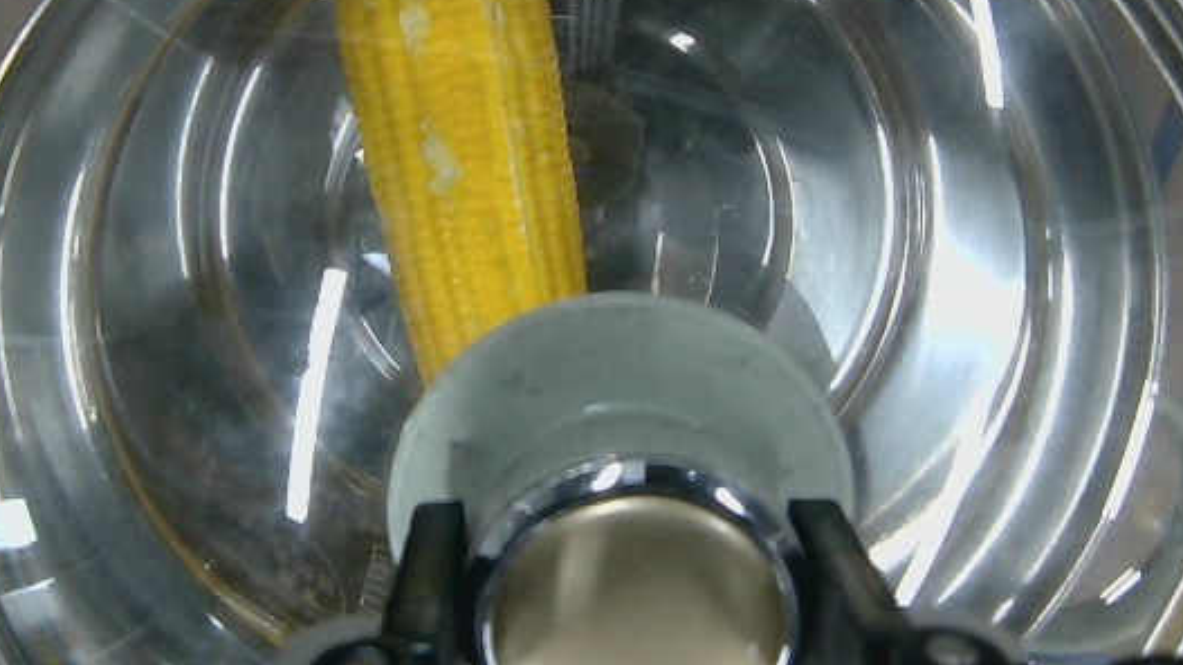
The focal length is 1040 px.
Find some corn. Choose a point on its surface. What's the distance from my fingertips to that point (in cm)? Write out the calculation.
Where the fingertips would meet: at (624, 558), depth: about 16.0 cm
Corn: at (450, 59), depth: about 23.5 cm
Ahead = object depth - fingertip depth = 23.5 - 16.0 = 7.5 cm
Right of the fingertips: about -3.4 cm
Down from the fingertips: about -8.5 cm
Distance = sqrt(ahead^2 + right^2 + down^2) = sqrt(7.5^2 + (-3.4)^2 + (-8.5)^2) = 11.8 cm
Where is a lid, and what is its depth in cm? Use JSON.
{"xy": [905, 113], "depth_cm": 24.3}
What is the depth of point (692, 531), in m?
0.128
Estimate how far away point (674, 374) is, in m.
0.145
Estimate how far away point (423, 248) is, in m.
0.250
